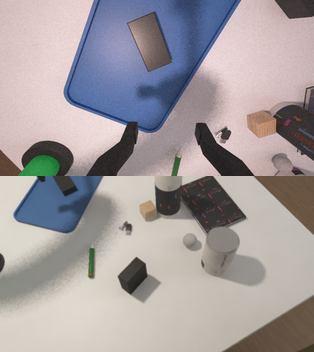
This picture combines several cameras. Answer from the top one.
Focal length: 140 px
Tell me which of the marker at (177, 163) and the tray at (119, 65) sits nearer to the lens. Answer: the tray
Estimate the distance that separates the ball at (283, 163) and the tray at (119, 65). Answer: 42.8 cm
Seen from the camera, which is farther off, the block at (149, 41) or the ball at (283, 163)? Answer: the ball
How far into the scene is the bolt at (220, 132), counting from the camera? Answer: 31.4 cm
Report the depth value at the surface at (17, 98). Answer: 25.7 cm
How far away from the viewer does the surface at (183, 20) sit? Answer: 23.0 cm
